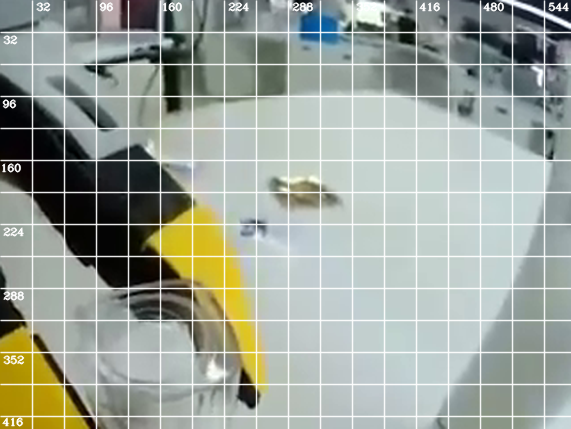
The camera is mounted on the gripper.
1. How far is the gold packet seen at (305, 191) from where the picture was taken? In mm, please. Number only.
399
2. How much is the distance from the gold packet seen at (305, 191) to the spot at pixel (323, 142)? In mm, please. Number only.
177
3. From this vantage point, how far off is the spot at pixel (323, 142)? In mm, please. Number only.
552
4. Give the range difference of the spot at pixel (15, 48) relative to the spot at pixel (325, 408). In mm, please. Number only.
-97
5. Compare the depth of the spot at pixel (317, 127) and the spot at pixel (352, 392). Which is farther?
spot at pixel (317, 127)
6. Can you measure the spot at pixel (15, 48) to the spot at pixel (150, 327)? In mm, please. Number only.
91
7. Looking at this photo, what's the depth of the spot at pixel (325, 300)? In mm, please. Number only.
255
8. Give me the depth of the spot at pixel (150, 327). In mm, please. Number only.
62
